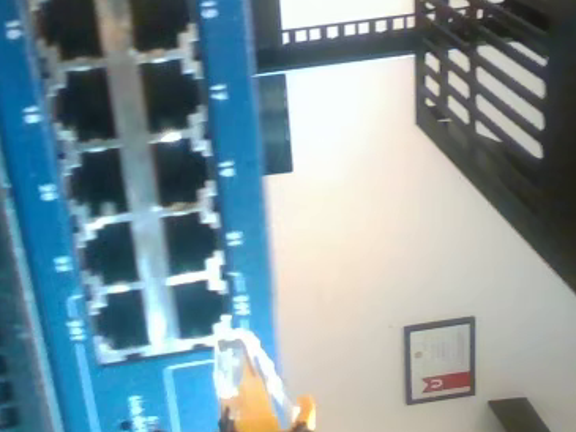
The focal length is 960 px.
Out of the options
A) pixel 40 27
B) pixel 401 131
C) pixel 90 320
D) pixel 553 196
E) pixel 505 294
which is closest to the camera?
pixel 40 27

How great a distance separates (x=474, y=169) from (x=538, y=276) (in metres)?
3.971

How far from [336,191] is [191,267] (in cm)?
393.6

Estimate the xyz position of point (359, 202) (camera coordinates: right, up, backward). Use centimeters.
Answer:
(30.5, 5.7, -413.0)

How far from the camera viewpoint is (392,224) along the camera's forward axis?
4.190 m

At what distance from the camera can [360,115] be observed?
3955 millimetres

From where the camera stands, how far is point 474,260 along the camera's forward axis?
4300 mm

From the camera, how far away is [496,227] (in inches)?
166.29

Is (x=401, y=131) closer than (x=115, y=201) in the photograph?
No

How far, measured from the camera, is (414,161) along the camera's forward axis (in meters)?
4.079

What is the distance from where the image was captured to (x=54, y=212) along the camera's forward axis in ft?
0.545

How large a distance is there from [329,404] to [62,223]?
459.4cm

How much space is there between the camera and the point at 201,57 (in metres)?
0.160

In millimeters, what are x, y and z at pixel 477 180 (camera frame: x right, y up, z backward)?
(104, 19, -533)

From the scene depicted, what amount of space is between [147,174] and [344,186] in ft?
12.940

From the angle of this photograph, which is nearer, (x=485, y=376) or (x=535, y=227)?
(x=535, y=227)

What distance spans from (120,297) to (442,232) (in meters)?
4.107

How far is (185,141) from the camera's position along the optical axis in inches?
6.53

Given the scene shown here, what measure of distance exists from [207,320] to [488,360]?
179.31 inches

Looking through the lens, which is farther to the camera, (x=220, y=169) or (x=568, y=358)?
(x=568, y=358)

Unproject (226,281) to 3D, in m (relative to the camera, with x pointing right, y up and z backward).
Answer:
(-0.011, -0.012, -0.178)

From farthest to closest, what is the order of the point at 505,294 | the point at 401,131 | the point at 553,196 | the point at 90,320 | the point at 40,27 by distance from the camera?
the point at 505,294 > the point at 401,131 > the point at 553,196 > the point at 90,320 > the point at 40,27

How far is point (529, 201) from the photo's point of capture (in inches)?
18.08
